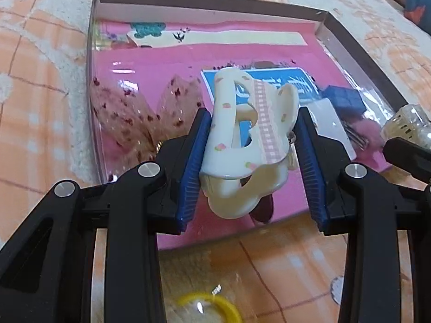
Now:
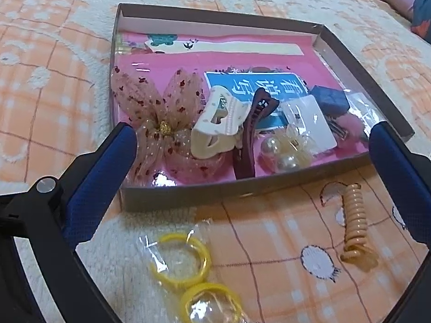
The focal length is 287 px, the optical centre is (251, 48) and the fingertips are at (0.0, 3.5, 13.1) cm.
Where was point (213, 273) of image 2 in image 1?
out of view
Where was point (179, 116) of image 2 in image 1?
[177, 131]
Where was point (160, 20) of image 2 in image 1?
[144, 5]
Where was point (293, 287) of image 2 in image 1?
out of view
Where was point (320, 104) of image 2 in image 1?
[336, 108]
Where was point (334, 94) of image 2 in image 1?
[349, 95]
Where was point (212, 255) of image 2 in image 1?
[240, 309]
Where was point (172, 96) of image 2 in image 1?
[166, 110]
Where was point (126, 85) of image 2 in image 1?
[109, 101]
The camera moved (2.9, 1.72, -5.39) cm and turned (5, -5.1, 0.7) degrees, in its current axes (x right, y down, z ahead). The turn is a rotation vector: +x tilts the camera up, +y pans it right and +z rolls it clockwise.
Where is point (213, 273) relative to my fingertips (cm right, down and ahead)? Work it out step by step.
In image 1: out of view, so can't triangulate
Estimated depth: about 14.1 cm
Right of the camera: about -2.4 cm
Down from the camera: about 14.5 cm
From the fingertips = (right, down, depth) - fingertips = (-2.4, 14.5, 14.1) - (0.0, 3.5, 13.1) = (-2.4, 11.0, 1.0) cm
Between the fingers? no
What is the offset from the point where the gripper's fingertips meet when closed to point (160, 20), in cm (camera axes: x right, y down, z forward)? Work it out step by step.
In image 1: (144, 5)
Lens distortion: too large to triangulate
Estimated depth: about 33.6 cm
Right of the camera: about -11.0 cm
Down from the camera: about -3.4 cm
From the fingertips = (right, down, depth) - fingertips = (-11.0, -3.4, 33.6) - (0.0, 3.5, 13.1) = (-11.0, -6.9, 20.5) cm
Between the fingers? no
